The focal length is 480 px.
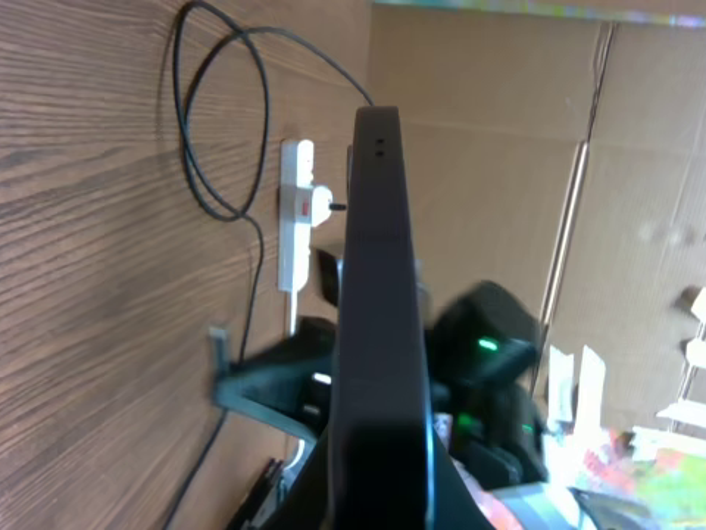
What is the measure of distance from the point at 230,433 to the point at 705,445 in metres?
1.003

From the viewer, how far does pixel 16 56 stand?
0.893 feet

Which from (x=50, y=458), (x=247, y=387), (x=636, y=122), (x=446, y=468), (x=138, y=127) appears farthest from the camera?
(x=636, y=122)

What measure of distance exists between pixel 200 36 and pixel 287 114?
0.208 m

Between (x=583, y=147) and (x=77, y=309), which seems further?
(x=583, y=147)

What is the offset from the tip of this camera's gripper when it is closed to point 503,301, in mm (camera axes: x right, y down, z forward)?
(108, -7, 259)

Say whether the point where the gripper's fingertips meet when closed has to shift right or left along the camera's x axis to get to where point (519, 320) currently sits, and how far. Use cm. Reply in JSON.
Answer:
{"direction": "right", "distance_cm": 11.8}

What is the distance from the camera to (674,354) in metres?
0.937

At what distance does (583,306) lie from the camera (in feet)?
3.154

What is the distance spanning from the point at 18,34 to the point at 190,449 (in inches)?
15.74

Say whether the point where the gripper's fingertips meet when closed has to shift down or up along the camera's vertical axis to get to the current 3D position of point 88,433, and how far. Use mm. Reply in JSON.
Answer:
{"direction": "down", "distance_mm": 91}

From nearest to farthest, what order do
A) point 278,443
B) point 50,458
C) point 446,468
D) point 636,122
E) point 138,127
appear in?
point 446,468 < point 50,458 < point 138,127 < point 278,443 < point 636,122

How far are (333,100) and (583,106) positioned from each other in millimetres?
479

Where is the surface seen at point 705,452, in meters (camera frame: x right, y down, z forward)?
(0.766, 0.409, 0.976)

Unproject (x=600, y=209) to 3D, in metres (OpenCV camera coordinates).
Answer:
(0.490, -0.109, 0.909)

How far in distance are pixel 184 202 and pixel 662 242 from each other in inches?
34.84

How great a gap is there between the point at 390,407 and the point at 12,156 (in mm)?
299

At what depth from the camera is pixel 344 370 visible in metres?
0.069

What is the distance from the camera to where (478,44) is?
2.958 ft

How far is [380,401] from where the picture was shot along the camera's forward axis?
0.214 feet

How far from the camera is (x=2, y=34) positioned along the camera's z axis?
0.263 m

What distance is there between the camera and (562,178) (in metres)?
0.914

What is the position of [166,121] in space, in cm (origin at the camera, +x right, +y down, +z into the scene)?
(-15.0, -11.6, 39.8)

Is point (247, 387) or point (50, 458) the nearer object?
point (247, 387)

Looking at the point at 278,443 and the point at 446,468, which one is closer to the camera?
the point at 446,468

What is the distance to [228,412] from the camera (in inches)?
23.16

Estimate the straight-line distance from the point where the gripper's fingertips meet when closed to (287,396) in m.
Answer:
0.228
